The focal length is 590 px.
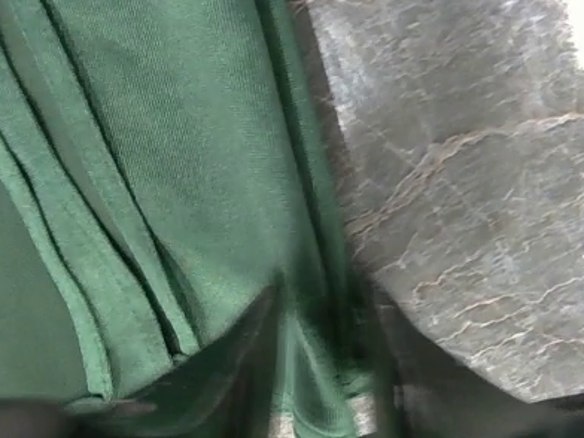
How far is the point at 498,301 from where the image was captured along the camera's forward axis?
0.467 feet

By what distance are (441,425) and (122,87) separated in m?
0.11

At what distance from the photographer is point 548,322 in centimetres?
14.1

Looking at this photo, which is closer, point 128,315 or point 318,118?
point 318,118

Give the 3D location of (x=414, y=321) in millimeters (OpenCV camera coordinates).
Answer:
(32, 27, 151)

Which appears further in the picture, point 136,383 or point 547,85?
point 136,383

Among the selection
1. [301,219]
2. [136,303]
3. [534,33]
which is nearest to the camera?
[534,33]

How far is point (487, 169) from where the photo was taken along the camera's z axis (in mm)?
131

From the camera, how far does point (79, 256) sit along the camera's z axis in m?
0.16

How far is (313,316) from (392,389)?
0.06 metres

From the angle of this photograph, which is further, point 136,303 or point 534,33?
point 136,303

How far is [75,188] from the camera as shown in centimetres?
15.3

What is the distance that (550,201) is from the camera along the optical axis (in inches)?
5.11

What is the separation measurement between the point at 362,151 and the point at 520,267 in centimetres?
4.7

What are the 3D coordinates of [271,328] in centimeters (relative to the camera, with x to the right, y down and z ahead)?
(-0.4, 2.2, 12.0)

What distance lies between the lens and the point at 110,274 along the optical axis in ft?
0.53

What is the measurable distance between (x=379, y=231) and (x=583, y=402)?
0.07 meters

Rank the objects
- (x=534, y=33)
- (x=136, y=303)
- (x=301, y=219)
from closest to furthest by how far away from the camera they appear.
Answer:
(x=534, y=33)
(x=301, y=219)
(x=136, y=303)

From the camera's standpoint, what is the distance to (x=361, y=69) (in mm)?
130

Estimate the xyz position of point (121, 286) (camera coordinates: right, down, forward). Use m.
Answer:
(-0.046, 0.019, 0.162)

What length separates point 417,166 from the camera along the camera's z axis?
13.5 cm

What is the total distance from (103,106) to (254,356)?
7.9 cm

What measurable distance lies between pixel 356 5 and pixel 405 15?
0.01m
